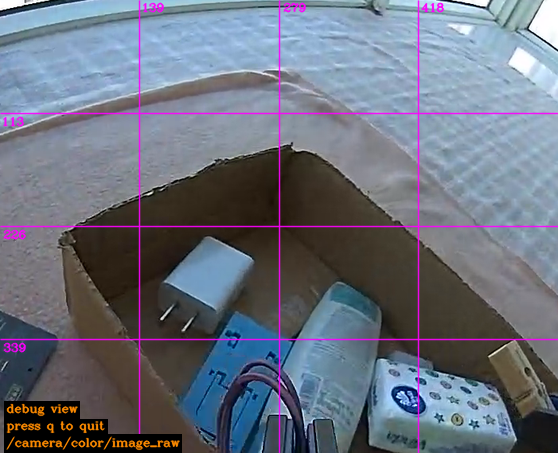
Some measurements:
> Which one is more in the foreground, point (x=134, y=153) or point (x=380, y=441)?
point (x=380, y=441)
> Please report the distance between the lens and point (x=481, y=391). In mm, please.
244
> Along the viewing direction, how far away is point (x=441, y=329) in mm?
281
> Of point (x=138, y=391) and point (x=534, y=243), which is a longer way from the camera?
point (x=534, y=243)
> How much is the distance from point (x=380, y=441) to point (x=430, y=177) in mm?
302
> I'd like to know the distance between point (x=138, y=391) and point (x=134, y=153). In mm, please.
216
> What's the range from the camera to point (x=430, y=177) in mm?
458
